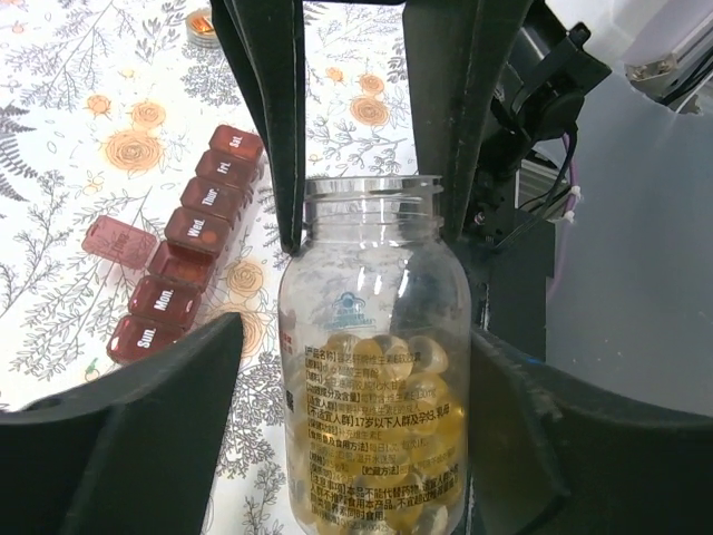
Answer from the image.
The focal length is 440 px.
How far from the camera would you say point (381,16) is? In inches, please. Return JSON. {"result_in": 20.1}
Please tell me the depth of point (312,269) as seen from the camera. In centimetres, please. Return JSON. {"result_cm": 10.4}
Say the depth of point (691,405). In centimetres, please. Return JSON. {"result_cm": 36.8}
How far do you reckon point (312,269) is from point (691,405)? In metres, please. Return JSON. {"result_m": 0.416}
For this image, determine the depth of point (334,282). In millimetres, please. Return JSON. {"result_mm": 100}
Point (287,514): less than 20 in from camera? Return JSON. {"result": true}
